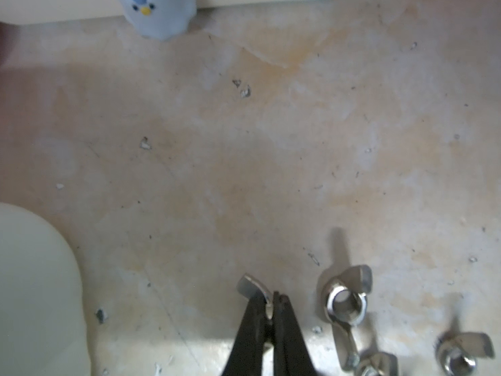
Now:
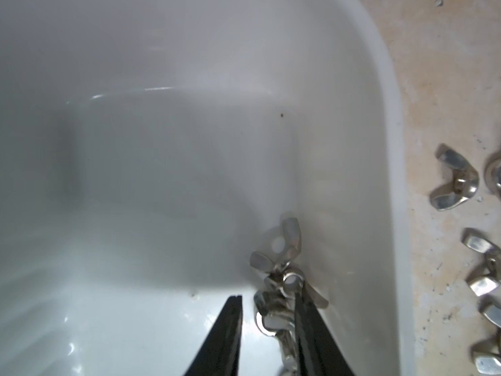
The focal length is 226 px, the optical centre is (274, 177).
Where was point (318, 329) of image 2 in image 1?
on the gripper
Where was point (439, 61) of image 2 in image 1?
[251, 161]
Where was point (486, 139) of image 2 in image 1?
[320, 252]
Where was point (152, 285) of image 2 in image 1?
out of view
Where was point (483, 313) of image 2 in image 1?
out of view
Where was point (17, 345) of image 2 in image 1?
out of view
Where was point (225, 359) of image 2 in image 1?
on the gripper
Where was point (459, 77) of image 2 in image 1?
[277, 179]
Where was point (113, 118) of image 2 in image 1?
out of view
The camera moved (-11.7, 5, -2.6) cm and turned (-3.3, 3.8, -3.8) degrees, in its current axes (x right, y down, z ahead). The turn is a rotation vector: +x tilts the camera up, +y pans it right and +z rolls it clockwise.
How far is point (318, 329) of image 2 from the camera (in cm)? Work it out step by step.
In image 1: it moves with the camera, so can't triangulate
Depth: about 7.3 cm
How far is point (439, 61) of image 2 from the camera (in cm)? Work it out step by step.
In image 1: (251, 161)
Lens distortion: small, but non-square pixels can throw off triangulation
Depth: about 13.4 cm
